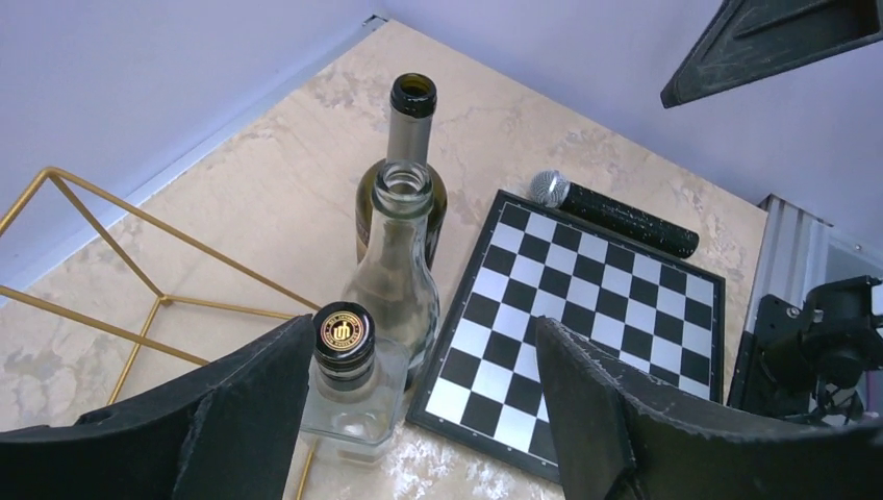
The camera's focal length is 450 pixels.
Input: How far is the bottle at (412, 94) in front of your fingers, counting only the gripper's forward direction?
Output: about 179 mm
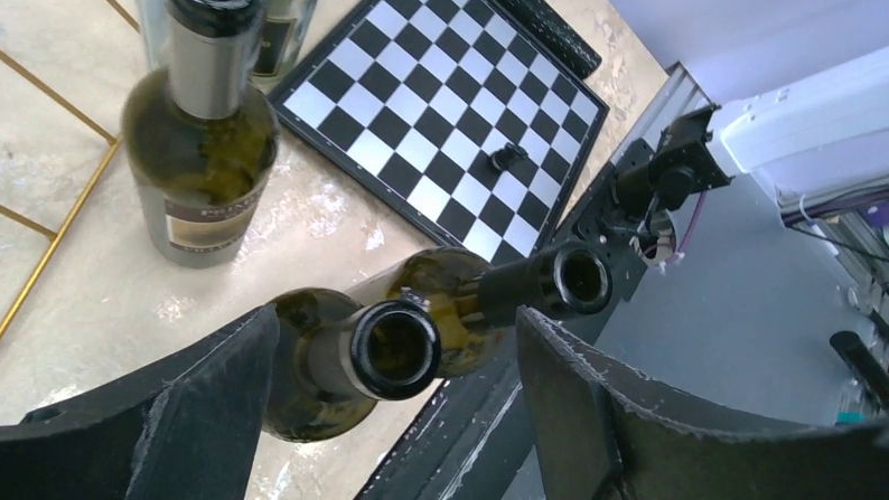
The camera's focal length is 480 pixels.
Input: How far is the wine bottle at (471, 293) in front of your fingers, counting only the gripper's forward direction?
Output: about 48 mm
